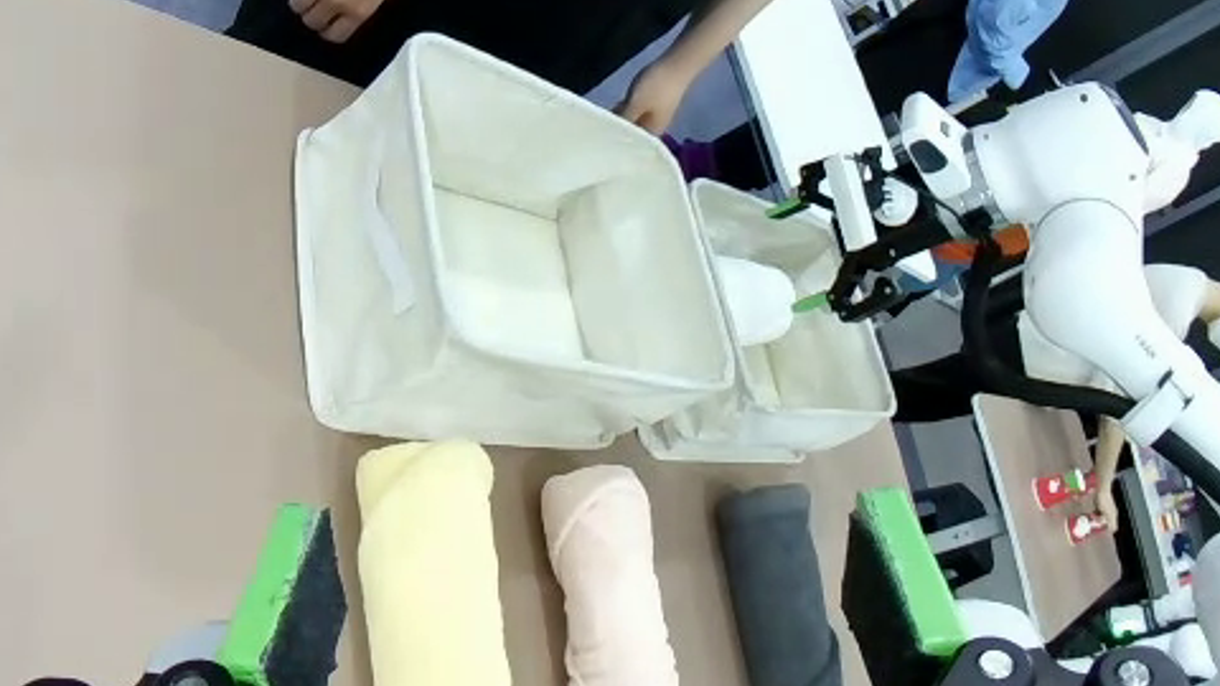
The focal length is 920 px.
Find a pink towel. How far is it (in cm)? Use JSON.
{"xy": [596, 509], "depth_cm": 60.2}
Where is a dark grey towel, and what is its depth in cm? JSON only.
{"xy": [776, 590], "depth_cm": 72.8}
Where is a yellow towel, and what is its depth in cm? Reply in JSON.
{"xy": [425, 560], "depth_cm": 48.9}
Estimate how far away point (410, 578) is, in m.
0.484
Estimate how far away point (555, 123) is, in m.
0.674
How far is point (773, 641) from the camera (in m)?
0.712
